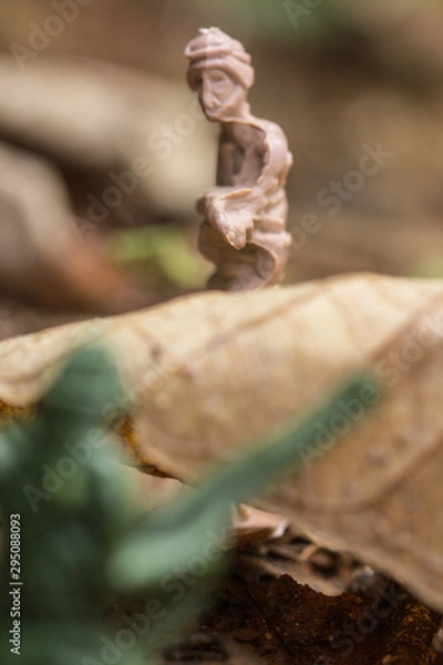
Q: Depth estimate for the small clay figurine, please. (in inches) Format: JSON
A: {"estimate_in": 5.1}
